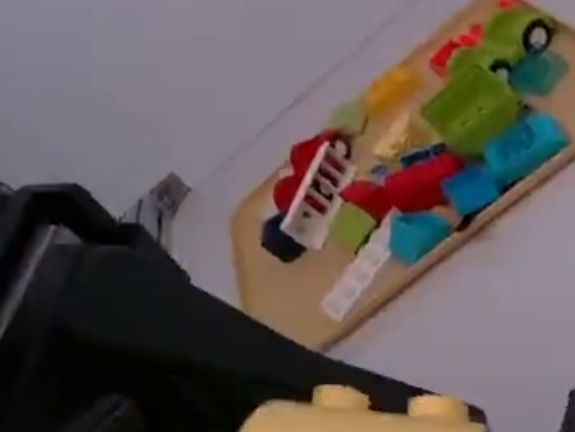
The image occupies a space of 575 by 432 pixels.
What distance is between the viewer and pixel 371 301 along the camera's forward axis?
474mm

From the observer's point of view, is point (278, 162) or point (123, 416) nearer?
point (123, 416)

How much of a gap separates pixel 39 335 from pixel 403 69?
0.56m

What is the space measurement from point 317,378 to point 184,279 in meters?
0.03

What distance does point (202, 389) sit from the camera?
0.418 ft

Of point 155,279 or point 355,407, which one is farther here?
point 155,279

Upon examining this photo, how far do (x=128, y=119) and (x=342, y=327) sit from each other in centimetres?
44.6

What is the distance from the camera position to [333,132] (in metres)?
0.63

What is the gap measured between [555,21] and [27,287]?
20.06 inches

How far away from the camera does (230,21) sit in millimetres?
743

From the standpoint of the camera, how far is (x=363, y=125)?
640mm

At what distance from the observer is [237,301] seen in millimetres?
619

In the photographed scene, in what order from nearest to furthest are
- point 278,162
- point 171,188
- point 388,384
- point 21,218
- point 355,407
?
point 355,407 → point 388,384 → point 21,218 → point 278,162 → point 171,188

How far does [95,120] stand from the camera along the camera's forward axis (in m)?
0.79

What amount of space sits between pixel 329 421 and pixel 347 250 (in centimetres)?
45.8

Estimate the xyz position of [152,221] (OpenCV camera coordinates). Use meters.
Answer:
(-0.171, 0.007, 0.825)

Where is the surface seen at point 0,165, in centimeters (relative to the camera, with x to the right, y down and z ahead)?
(-35.5, -6.3, 81.3)

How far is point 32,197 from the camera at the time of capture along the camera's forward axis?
14.1 cm

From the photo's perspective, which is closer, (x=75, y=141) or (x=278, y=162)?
(x=278, y=162)

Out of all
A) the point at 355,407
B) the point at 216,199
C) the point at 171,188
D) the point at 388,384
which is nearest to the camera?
the point at 355,407

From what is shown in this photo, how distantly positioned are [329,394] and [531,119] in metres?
0.41

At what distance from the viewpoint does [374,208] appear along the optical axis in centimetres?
52.0

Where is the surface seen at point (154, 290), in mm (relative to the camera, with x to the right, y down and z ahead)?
(-25, 14, 120)
